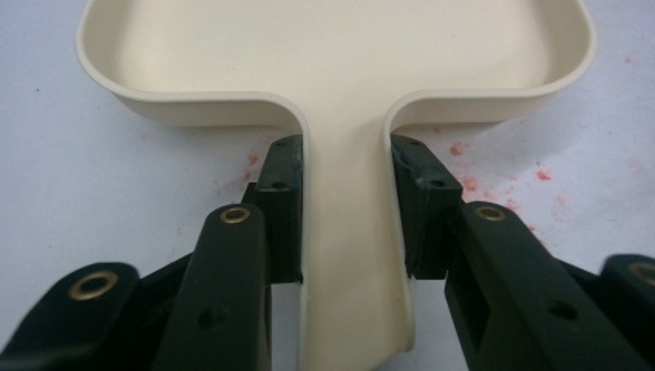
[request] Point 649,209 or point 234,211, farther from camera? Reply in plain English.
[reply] Of the two, point 649,209 and point 234,211, the farther is point 649,209.
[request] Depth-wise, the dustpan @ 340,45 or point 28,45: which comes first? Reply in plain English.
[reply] Of the dustpan @ 340,45 and point 28,45, the shallower in depth is the dustpan @ 340,45.
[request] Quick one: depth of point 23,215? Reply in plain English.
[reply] The photo places point 23,215 at a depth of 13.7 cm.
